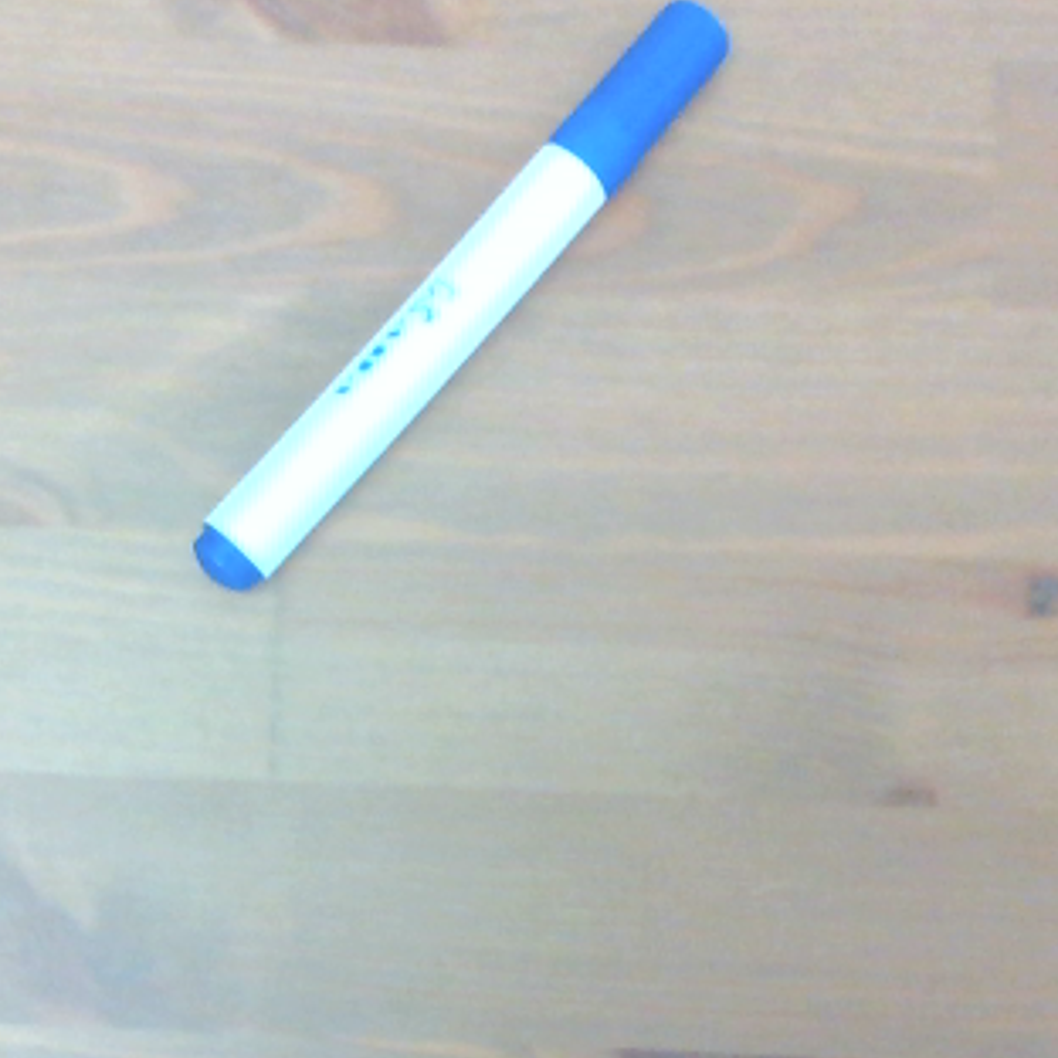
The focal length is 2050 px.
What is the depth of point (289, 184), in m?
0.396
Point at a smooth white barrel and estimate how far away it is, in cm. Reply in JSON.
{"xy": [412, 364], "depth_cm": 37.9}
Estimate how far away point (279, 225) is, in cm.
39.5
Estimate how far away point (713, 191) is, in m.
0.397
